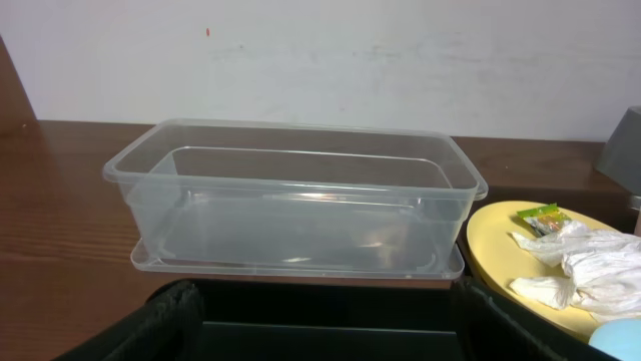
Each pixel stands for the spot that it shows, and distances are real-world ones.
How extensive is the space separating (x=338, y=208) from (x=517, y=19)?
47.3cm

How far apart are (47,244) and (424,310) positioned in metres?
0.38

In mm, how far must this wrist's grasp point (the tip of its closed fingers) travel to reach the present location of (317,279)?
218

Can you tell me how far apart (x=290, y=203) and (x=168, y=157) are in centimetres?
17.8

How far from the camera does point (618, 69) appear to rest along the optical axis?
549 millimetres

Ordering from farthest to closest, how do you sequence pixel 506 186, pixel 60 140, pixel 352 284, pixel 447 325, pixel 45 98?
pixel 45 98 > pixel 60 140 > pixel 506 186 > pixel 352 284 > pixel 447 325

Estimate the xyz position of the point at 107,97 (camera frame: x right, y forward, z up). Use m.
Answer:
(-0.393, 0.587, 0.152)

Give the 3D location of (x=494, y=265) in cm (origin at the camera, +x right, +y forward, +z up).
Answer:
(17.1, 32.4, -8.4)

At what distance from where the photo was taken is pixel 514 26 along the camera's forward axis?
1.688 feet

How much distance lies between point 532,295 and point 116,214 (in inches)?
17.56

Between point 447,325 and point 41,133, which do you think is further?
point 41,133

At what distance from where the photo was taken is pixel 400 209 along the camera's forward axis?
262mm

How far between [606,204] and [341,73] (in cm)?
42.9

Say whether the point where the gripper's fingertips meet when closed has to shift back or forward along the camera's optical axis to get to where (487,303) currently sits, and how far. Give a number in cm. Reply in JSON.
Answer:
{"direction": "back", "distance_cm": 1.9}

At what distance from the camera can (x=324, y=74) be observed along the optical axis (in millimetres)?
557

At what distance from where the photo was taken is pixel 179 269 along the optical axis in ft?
1.00

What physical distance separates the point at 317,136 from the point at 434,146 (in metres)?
0.13

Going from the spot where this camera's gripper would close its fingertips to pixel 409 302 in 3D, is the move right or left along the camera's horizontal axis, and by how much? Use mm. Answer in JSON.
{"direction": "right", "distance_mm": 69}

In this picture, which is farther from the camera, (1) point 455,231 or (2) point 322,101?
(2) point 322,101

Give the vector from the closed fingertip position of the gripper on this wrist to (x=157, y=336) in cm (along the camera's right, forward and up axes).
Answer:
(-3.6, -2.4, -0.1)

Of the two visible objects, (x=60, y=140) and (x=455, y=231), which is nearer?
(x=455, y=231)

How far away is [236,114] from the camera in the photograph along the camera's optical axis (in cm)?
59.9

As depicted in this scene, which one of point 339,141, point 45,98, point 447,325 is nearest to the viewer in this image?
point 447,325

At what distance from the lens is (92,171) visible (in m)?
0.46

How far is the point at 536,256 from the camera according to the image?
33.7 centimetres

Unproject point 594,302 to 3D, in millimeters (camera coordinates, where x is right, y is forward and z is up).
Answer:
(235, 279, -105)

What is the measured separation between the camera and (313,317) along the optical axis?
262 mm
